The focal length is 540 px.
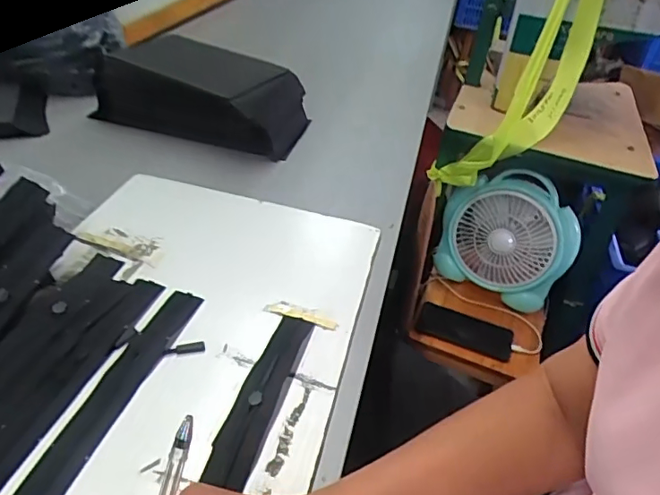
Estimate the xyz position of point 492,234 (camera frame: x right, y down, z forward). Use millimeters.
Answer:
(300, -25, 1007)

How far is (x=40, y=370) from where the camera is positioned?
420 millimetres

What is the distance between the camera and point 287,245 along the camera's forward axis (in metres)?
0.657

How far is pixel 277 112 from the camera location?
2.571 feet

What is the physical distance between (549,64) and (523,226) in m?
0.280

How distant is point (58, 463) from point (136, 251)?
23.1 centimetres

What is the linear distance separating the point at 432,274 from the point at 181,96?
0.606m

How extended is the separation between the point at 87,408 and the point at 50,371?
4.3 cm

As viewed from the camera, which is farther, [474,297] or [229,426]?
[474,297]

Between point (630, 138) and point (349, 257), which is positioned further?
point (630, 138)

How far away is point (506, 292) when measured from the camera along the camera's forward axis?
102.4cm

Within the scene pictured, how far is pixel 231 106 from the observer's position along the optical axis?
702mm

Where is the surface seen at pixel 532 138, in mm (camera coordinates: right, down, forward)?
(333, -180, 897)

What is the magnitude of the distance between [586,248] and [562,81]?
29.4cm

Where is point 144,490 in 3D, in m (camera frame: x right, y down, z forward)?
(-0.126, 0.166, 0.371)

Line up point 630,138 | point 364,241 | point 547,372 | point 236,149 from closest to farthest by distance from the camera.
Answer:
point 547,372 → point 364,241 → point 236,149 → point 630,138

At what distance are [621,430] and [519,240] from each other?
0.778 meters

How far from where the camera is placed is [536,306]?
101.8 cm

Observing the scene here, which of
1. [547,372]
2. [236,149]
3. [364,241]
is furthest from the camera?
[236,149]

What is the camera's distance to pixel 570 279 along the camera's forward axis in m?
0.997

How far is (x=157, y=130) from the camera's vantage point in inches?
30.15

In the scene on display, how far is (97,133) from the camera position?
0.788m
